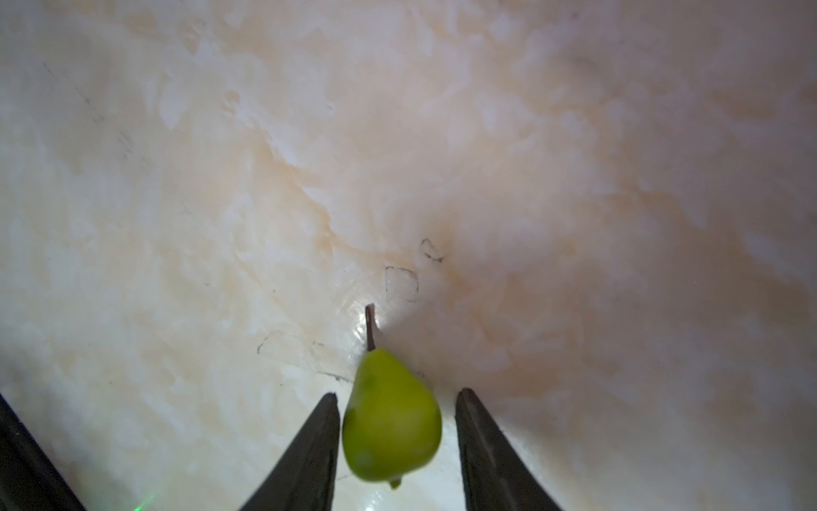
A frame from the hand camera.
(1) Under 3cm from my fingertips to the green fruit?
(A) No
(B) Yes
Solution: B
